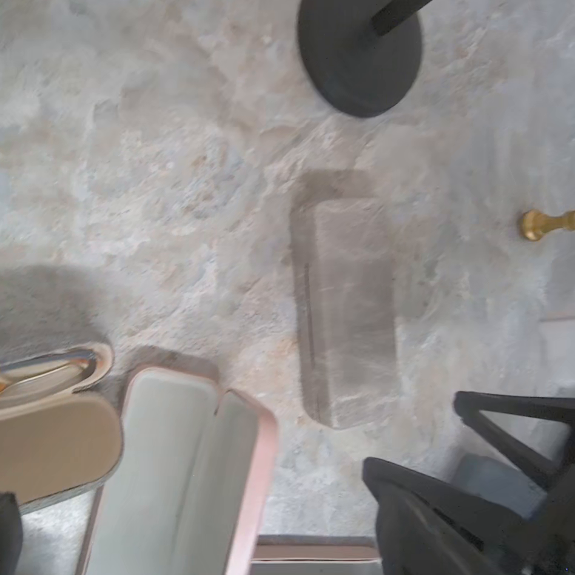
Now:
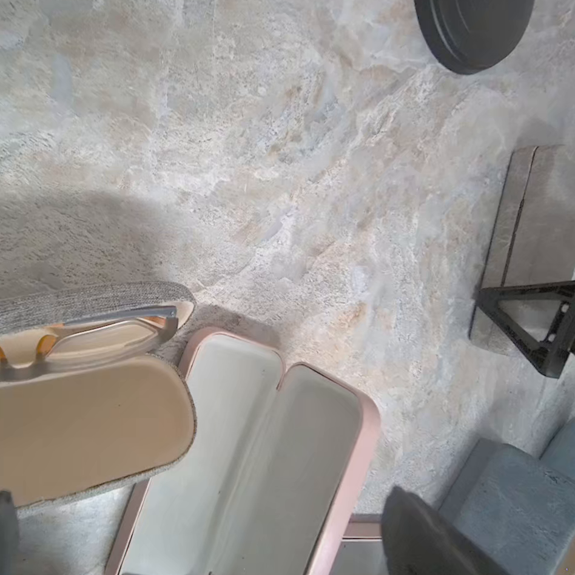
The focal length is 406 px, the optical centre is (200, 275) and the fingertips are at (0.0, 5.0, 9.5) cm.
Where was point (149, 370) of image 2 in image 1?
[88, 405]
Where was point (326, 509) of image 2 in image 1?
[236, 518]
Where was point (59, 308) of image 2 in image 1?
out of view
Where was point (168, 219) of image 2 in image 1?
[99, 279]
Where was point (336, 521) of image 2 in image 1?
[246, 529]
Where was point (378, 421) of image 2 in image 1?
[277, 433]
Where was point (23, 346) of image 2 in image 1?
out of view
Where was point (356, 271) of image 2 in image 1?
[288, 302]
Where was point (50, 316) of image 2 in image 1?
out of view
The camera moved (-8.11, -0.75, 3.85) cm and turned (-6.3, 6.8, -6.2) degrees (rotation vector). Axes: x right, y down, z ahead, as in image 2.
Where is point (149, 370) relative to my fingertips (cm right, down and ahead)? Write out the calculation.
Same point in image 1: (88, 405)
Lens distortion: small
Without the rotation = (88, 405) rotated by (6.3, -6.8, 6.2) degrees = (27, 346)
Parallax in x = 27 - 149 = -122 px
Pixels from centre = 27 - 200 = -173 px
Depth = (focal length * move right - pixels from centre * move ahead) / parallax = (406 * (-8.11) - (-173) * 3.85) / (-122) = (-3292.66 - (-666.05)) / (-122) = -2626.61 / (-122) = 21.5 cm
Right of the camera ≈ -2.7 cm
Down from the camera ≈ 4.7 cm
From the fingertips = (right, down, depth) - fingertips = (-2.7, 4.7, 21.5) - (0.0, 5.0, 9.5) = (-2.7, -0.3, 12.0) cm
Between the fingers? no
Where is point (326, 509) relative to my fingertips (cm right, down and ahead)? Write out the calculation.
Same point in image 1: (236, 518)
Lens distortion: small
Without the rotation = (236, 518) rotated by (6.3, -6.8, 6.2) degrees = (164, 461)
Parallax in x = 164 - 326 = -162 px
Pixels from centre = 164 - 200 = -36 px
Depth = (focal length * move right - pixels from centre * move ahead) / parallax = (406 * (-8.11) - (-36) * 3.85) / (-162) = (-3292.66 - (-138.6)) / (-162) = -3154.06 / (-162) = 19.5 cm
Right of the camera ≈ 6.1 cm
Down from the camera ≈ 10.5 cm
From the fingertips = (right, down, depth) - fingertips = (6.1, 10.5, 19.5) - (0.0, 5.0, 9.5) = (6.1, 5.5, 10.0) cm
Between the fingers? no
